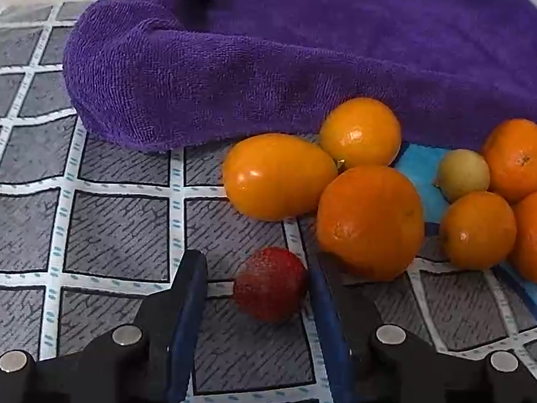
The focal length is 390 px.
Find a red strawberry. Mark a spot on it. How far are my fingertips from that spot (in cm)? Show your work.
Where the fingertips would meet: pixel (256, 264), depth ≈ 13.1 cm
Red strawberry: pixel (270, 283), depth ≈ 10.6 cm
Ahead = object depth - fingertip depth = 10.6 - 13.1 = -2.5 cm
Right of the fingertips ≈ 0.4 cm
Down from the fingertips ≈ -0.1 cm
Straight-line distance = √(ahead² + right² + down²) = √((-2.5)² + 0.4² + (-0.1)²) = 2.5 cm
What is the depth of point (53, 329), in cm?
10.1
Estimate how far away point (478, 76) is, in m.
0.226
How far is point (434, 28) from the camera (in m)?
0.261
